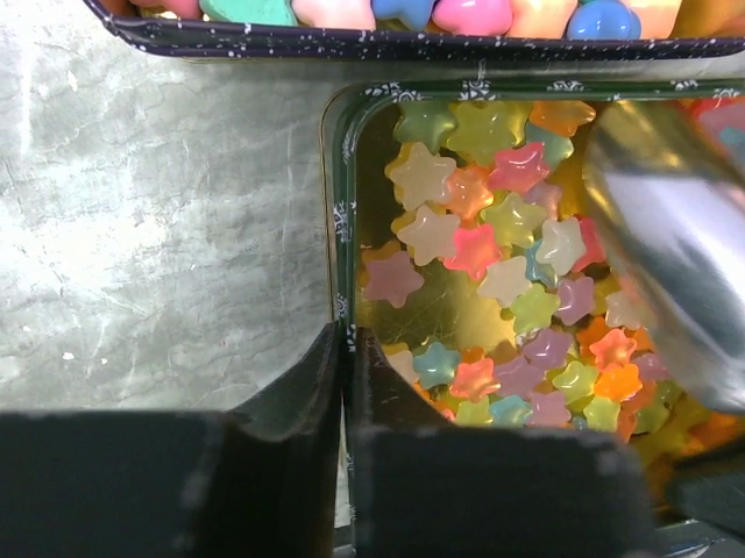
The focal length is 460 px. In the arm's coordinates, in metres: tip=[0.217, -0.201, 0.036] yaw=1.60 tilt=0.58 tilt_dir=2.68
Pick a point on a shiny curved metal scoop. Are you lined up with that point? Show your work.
Shiny curved metal scoop: pixel (666, 191)
Where the gripper would land: (335, 303)
Gap right in the picture ≈ 0.090 m
Gap up in the picture ≈ 0.047 m
Picture right, in the arm's axes = (cos(yaw), sin(yaw)) = (cos(1.60), sin(1.60)) = (-0.029, 1.000)
Picture up, in the arm's axes = (-sin(yaw), cos(yaw)) = (-1.000, -0.029)
Move = gap right · picture right + gap up · picture up = 0.090 · (-0.029, 1.000) + 0.047 · (-1.000, -0.029) = (-0.050, 0.089) m
New position = tip + move = (0.217, -0.201) + (-0.050, 0.089) = (0.167, -0.112) m
Distance to move = √((-0.050)² + 0.089²) = 0.102 m
Lined up (within 0.02 m)? 0.102 ≥ 0.02, so no
